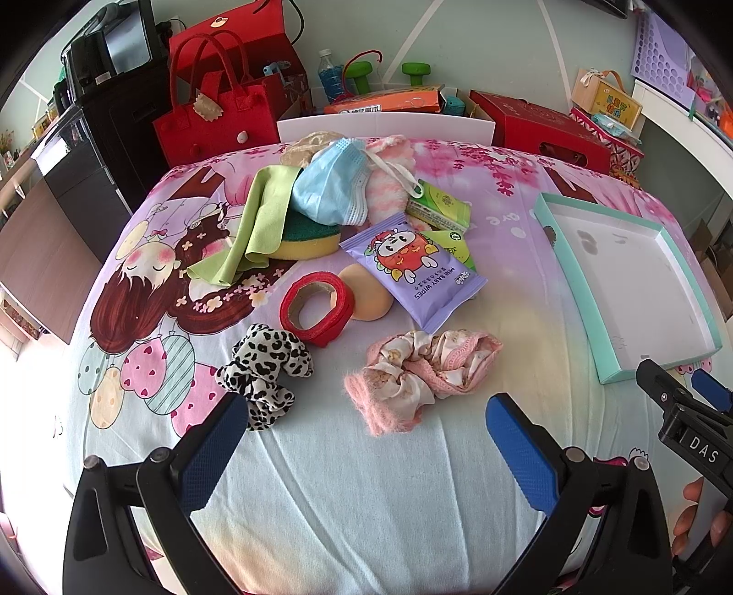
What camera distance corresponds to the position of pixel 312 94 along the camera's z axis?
0.581m

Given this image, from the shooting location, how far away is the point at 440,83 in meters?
0.542

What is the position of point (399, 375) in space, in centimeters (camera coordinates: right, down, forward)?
(2.0, 3.5, 16.0)

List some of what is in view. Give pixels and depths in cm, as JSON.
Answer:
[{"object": "sheet", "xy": [320, 480], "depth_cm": 15.5}, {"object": "sponge", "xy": [304, 238], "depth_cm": 22.6}]

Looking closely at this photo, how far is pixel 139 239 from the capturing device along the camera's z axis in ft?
0.886

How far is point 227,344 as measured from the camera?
8.17 inches

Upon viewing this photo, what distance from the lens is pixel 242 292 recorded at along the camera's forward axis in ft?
0.768

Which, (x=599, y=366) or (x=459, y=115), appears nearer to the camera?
(x=599, y=366)

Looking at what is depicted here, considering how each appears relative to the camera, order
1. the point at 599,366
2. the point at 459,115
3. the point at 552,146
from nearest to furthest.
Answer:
1. the point at 599,366
2. the point at 552,146
3. the point at 459,115

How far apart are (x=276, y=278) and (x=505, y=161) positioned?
0.390 m

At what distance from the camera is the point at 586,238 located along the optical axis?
0.860ft

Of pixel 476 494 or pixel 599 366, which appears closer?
pixel 476 494

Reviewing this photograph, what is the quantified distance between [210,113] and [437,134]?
0.437 meters

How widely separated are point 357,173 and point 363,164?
1.1 centimetres

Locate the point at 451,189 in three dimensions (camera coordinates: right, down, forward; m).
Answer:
(0.107, -0.157, 0.315)

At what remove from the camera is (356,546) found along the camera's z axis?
131 mm

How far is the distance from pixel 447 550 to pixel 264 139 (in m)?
0.631

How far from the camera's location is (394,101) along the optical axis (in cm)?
40.7
